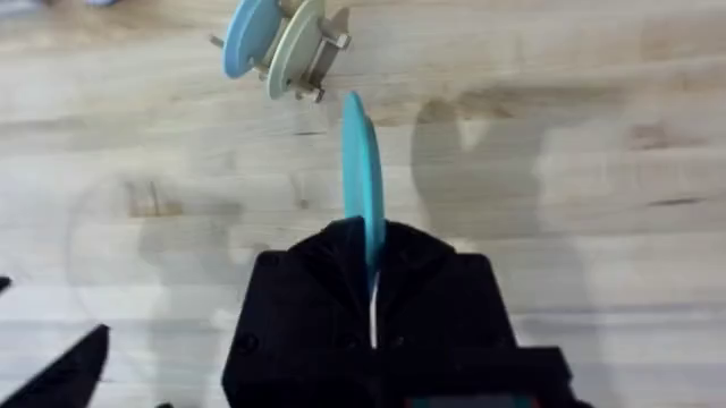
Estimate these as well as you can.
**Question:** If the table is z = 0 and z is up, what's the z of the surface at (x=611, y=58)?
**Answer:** 0.0 inches

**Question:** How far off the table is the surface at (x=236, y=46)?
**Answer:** 4.1 inches

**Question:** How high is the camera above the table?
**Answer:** 18.9 inches

